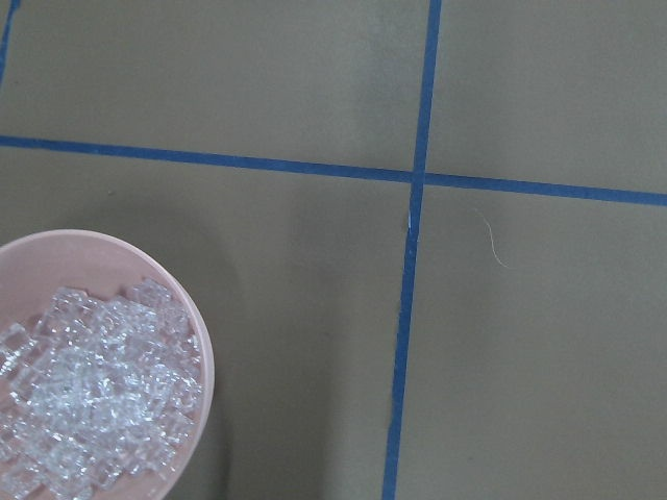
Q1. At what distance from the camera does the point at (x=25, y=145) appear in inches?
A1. 17.5 inches

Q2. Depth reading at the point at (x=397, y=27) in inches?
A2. 17.1 inches

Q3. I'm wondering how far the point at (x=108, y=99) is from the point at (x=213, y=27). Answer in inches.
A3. 4.6 inches

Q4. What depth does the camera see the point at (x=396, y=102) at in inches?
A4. 16.7 inches

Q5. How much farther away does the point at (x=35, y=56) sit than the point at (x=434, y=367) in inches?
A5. 2.7 inches

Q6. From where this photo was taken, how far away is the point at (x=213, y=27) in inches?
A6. 17.6 inches

